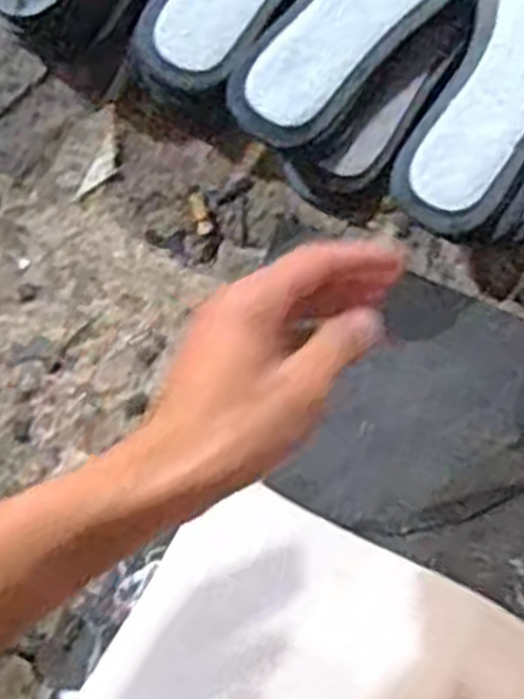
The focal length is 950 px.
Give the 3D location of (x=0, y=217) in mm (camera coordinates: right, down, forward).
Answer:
(-168, -86, 623)

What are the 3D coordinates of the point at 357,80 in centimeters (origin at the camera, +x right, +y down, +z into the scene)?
(5.8, -16.2, 56.7)

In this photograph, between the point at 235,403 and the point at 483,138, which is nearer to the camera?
the point at 235,403

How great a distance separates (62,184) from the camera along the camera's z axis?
2.052ft

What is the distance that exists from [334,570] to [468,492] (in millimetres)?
91

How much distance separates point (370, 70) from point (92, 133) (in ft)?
0.62

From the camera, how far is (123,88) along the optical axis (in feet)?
2.08

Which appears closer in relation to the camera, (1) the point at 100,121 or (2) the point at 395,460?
(2) the point at 395,460

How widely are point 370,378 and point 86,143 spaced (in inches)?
9.65

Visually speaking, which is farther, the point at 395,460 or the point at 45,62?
the point at 45,62

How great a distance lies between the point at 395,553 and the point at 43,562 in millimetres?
248

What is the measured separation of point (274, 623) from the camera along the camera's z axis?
543 millimetres

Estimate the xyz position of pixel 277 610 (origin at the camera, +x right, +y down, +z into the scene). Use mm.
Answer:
(9, 148, 544)

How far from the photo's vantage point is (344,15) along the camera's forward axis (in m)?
0.57

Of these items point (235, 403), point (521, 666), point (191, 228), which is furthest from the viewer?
point (191, 228)

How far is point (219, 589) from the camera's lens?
1.776 feet

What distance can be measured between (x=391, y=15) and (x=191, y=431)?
1.055 ft

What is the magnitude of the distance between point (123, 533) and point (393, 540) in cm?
22.4

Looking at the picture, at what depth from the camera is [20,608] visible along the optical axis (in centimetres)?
36.8

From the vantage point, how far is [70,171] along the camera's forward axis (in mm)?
628

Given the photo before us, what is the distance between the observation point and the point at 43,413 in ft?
1.94

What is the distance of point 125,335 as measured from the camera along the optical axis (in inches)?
23.86

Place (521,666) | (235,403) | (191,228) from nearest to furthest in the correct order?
(235,403), (521,666), (191,228)
